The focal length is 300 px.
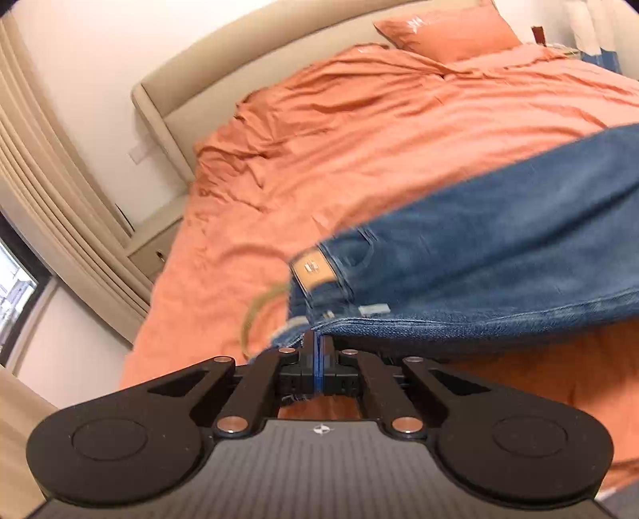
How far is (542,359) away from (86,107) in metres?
2.02

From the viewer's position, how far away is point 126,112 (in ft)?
3.97

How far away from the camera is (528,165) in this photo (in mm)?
397

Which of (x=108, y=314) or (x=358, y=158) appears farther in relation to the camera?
(x=108, y=314)

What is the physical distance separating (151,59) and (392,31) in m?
1.21

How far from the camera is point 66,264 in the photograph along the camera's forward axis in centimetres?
93.8

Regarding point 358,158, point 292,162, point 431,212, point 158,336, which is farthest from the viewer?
point 292,162

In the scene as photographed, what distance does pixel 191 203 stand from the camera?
103.7 centimetres

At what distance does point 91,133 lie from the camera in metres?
1.21

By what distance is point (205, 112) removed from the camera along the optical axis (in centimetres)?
122.0

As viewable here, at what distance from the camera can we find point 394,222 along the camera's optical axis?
39.0 cm

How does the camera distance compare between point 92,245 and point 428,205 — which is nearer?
point 428,205

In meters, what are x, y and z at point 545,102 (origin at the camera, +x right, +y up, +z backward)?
(0.576, 0.418, -0.495)

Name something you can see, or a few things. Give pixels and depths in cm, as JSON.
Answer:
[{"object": "orange bedsheet", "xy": [359, 132], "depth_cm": 74.6}, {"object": "orange pillow", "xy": [447, 28], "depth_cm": 90.6}]

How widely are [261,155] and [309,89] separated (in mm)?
314

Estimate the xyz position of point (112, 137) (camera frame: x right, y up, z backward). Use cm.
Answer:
(-117.0, 73.9, -127.0)

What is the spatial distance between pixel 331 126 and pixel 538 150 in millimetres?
653

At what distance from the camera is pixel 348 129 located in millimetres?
791
